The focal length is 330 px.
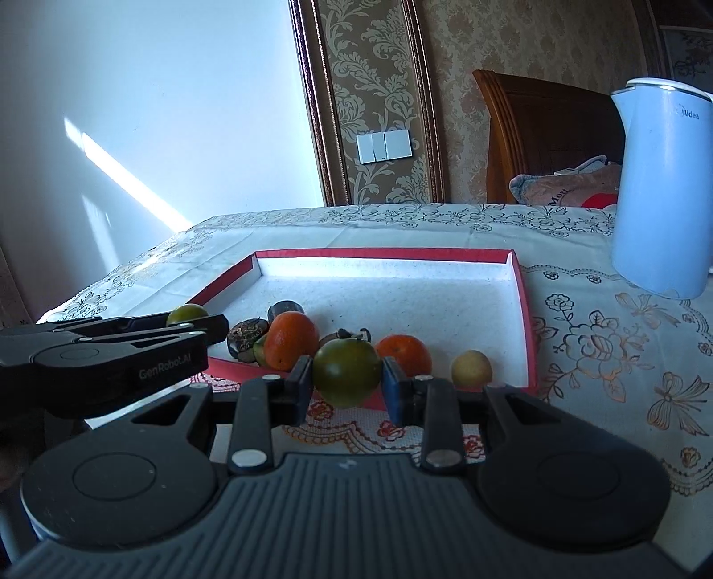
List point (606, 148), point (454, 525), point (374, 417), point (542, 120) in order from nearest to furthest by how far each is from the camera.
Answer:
point (454, 525) < point (374, 417) < point (542, 120) < point (606, 148)

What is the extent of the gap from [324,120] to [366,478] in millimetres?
964

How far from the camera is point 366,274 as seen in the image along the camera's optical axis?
37.7cm

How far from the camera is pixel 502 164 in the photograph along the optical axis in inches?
41.32

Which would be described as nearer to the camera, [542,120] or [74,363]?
[74,363]

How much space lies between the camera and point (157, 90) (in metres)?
0.761

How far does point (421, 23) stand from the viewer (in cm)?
84.1

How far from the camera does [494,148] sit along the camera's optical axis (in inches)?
41.46

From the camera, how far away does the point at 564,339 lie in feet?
0.748

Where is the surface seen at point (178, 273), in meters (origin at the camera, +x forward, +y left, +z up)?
(0.506, 0.279, 0.015)

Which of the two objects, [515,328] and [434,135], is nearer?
[515,328]

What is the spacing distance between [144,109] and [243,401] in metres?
1.060

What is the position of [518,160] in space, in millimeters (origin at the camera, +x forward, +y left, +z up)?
(1015, -619, 436)

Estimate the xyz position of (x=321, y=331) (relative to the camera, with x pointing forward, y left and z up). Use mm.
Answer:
(302, 22, -45)

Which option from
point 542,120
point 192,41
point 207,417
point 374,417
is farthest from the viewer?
point 542,120

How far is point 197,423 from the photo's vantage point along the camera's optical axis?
0.221 feet

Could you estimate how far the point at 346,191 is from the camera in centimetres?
97.9

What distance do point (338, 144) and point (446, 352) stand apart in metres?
0.815

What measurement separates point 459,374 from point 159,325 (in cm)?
20.5

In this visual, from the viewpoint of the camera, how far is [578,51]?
108.0cm

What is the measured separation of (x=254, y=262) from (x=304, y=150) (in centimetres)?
63.8

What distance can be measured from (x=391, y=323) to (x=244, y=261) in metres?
0.213

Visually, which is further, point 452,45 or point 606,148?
point 606,148
